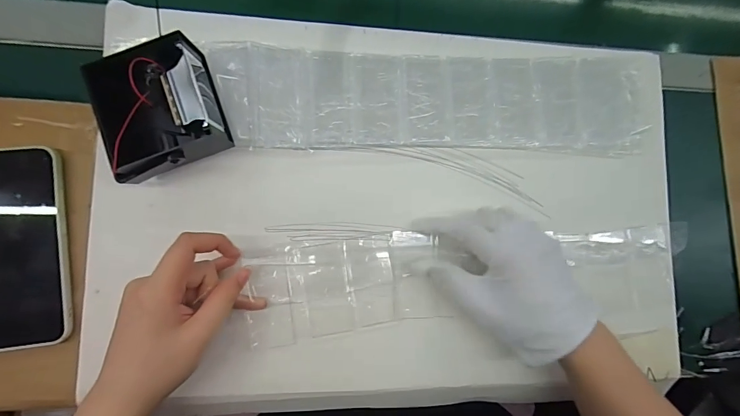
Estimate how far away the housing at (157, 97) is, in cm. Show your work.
Endpoints: (135, 45), (179, 166)
Actual size ≈ 10.3 cm
Size in pixels = √((179 − 135)² + (166 − 45)²) = 129 px
Focal length ≈ 370 px
Depth = focal length × actual size ÷ size in pixels = 370 × 10.3 ÷ 129 = 29.5 cm
